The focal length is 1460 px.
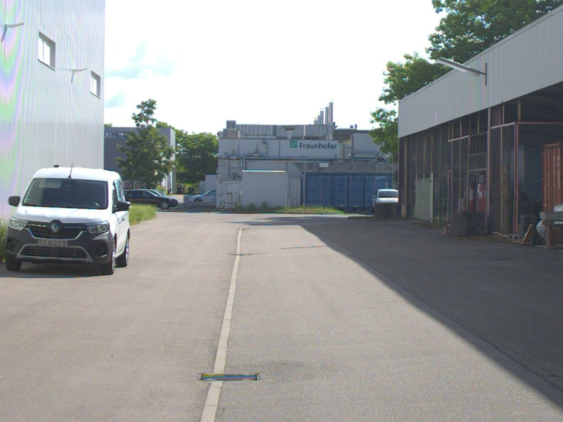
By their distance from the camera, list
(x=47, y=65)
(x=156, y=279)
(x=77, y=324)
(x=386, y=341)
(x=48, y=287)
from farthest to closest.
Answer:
(x=47, y=65), (x=156, y=279), (x=48, y=287), (x=77, y=324), (x=386, y=341)

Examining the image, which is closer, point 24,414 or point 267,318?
point 24,414

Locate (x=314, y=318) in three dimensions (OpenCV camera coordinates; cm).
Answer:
(40, 127, 1746)

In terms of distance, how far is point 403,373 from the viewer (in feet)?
39.6

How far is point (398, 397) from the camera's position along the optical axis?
35.3 ft

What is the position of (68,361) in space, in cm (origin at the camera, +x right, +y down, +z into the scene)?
(-190, 133, 1296)

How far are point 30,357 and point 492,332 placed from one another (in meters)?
4.88

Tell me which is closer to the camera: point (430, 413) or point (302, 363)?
point (430, 413)

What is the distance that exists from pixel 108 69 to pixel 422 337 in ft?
173

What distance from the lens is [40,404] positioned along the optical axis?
10291 mm

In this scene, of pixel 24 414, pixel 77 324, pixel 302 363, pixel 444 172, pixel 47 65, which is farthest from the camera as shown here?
pixel 444 172

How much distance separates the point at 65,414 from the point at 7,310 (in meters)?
7.56

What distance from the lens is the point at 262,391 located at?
11.4 m

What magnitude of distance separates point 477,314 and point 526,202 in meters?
26.4

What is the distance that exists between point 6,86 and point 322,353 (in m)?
27.7

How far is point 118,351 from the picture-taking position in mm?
13773

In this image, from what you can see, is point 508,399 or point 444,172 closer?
point 508,399

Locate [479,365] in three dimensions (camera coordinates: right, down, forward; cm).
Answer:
(169, 131, 1246)

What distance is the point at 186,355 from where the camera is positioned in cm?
1366

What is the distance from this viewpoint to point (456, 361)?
42.0 feet

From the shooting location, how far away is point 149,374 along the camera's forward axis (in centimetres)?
1220

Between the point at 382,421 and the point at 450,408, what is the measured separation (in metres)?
0.68

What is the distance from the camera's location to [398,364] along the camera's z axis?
12832mm
